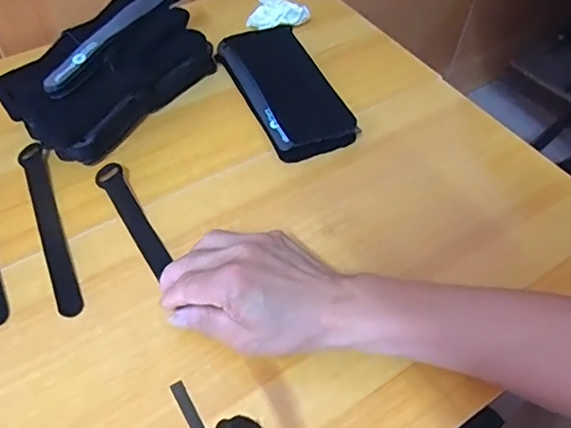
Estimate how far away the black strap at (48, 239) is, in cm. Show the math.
Opposite edges: (29, 144), (72, 317)
Actual span ~ 15.8 cm
Span in the image = sqrt((72 - 29)**2 + (317 - 144)**2) = 178 px
Focal length ~ 520 px
Depth = focal length * actual span / span in the image = 520 * 15.8 / 178 = 46.2 cm
